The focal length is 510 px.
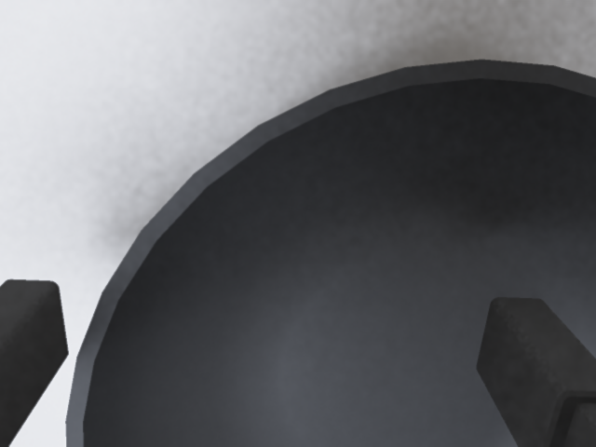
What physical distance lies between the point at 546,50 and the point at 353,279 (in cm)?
6.9

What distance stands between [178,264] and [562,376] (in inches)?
2.54

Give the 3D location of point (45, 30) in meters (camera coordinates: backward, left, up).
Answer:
(-0.103, 0.052, 0.040)

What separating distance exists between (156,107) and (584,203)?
95 mm

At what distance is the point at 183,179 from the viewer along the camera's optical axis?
0.114m

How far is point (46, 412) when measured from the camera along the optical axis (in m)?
0.123

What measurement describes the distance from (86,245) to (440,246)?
0.083 m

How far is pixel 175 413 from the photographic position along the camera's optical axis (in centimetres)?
11.2

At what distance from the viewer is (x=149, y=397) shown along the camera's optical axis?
0.105 meters

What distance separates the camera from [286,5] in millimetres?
108

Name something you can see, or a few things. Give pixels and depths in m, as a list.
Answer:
- bowl [391,264]: 0.121 m

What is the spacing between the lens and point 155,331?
10.0 centimetres

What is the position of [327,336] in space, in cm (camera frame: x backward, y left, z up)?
(-12.3, -0.7, -2.8)

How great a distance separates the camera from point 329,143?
0.306 ft

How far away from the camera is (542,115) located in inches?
3.73
